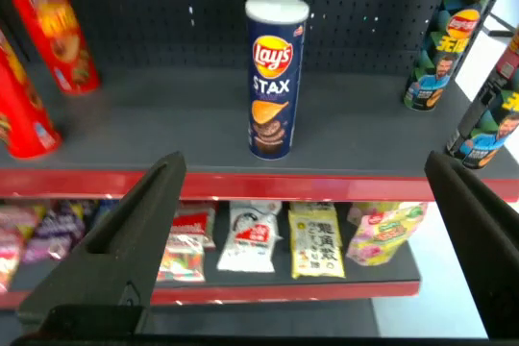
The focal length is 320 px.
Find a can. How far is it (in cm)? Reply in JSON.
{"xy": [275, 17], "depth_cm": 30.9}
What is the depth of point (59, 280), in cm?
6.8
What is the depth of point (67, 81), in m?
0.54
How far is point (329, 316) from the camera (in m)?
1.13
